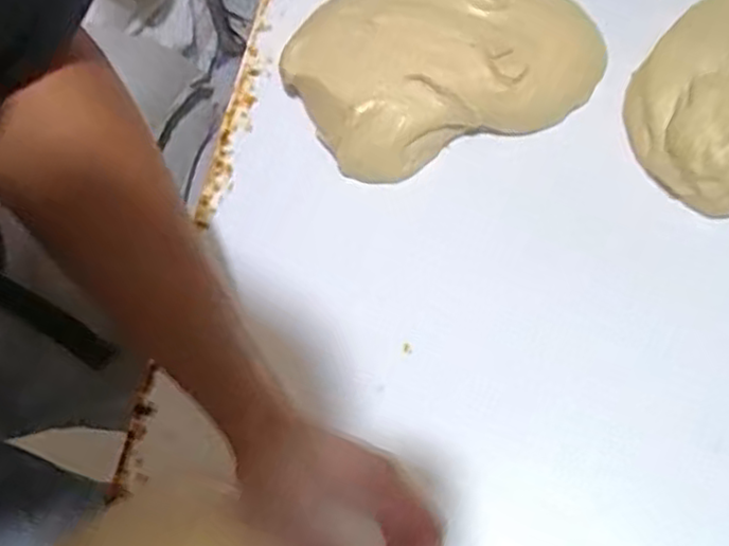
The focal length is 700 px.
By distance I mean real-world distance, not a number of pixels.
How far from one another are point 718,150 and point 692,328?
174 mm

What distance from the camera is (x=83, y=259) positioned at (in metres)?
0.416

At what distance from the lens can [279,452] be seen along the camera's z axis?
1.409 ft

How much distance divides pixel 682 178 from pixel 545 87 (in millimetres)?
129

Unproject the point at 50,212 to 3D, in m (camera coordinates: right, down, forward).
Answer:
(-0.164, -0.029, 0.405)

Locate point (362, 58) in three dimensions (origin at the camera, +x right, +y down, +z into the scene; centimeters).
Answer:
(0.3, -16.5, 59.0)

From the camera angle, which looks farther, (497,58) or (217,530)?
(497,58)

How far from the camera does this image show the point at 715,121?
517mm

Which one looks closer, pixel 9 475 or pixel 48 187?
pixel 48 187

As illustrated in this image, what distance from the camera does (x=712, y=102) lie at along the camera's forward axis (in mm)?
521

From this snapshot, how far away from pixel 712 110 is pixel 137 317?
0.430 m

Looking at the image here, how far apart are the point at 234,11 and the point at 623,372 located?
140.4 cm

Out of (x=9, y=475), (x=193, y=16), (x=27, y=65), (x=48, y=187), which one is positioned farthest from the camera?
(x=193, y=16)

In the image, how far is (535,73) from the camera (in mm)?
565

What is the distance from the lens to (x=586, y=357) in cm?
62.7

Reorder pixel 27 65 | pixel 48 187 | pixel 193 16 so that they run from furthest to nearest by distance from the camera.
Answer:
pixel 193 16 > pixel 48 187 > pixel 27 65

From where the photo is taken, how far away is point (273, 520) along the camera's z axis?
42.8 centimetres

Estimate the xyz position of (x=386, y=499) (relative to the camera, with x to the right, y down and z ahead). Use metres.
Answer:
(0.014, 0.140, 0.415)

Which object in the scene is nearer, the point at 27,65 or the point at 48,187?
the point at 27,65

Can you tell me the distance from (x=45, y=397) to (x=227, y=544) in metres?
0.272

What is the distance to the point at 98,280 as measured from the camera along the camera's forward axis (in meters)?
0.419

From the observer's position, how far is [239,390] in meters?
0.430

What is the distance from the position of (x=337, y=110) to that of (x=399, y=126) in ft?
0.170
